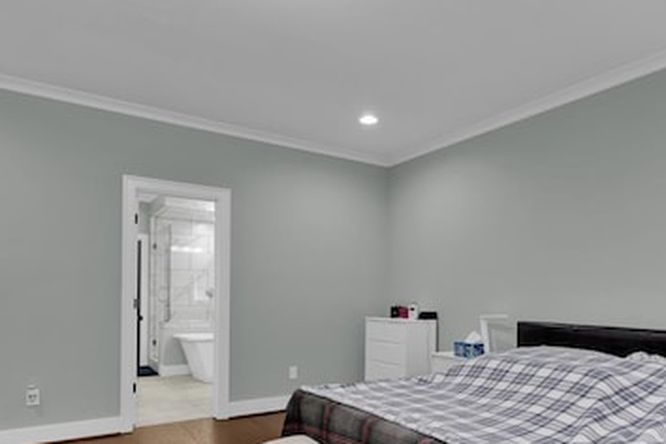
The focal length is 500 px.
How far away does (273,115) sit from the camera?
4.38 m

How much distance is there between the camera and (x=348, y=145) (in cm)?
517

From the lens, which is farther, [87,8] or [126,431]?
[126,431]

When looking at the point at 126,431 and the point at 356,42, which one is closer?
the point at 356,42

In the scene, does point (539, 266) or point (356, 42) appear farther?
point (539, 266)

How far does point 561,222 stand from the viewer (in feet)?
11.8

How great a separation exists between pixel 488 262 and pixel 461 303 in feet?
1.57

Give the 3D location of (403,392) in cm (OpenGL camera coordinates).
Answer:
(40, -96, -266)

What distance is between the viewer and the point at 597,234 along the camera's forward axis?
3355 mm

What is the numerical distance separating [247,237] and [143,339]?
357 centimetres

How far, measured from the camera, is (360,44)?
312 centimetres

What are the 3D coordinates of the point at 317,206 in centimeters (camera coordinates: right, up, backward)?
(-14, 13, -507)

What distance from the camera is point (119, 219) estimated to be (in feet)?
13.6

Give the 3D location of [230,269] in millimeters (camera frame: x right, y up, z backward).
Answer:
(-901, -456, -4512)

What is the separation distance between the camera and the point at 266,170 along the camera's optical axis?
485cm

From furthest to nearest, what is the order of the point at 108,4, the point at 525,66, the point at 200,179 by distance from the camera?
the point at 200,179 → the point at 525,66 → the point at 108,4

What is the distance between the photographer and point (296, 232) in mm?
4931

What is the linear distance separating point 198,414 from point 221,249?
5.15ft

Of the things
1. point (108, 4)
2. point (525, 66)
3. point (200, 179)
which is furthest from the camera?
point (200, 179)

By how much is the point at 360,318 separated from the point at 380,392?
2.58m

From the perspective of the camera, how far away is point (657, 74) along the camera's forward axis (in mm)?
3142

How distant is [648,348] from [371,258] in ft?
9.77

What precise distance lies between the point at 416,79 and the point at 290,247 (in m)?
2.04
